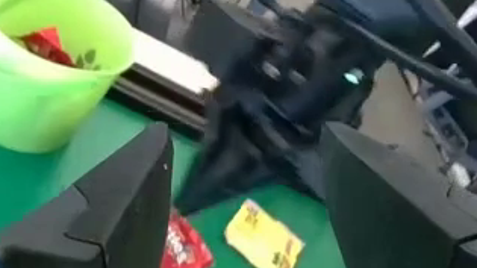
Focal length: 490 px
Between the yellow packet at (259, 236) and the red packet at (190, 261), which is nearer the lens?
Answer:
the red packet
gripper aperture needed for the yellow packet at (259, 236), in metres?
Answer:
approx. 0.077 metres
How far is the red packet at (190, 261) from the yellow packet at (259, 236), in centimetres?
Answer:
approx. 9.7 centimetres
